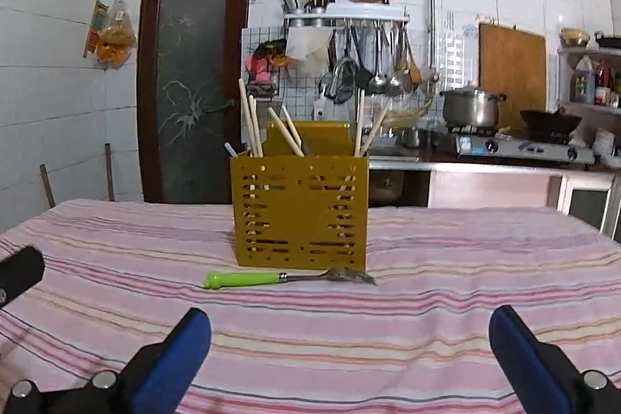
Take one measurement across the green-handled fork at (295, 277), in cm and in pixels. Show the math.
Actual size ≈ 17.4 cm
Edges: (205, 280), (369, 275)
Apparent size = sqrt((369 - 205)^2 + (280 - 275)^2) = 164 px
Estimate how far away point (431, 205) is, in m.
1.192
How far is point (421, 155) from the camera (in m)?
1.260
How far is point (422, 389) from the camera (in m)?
0.203
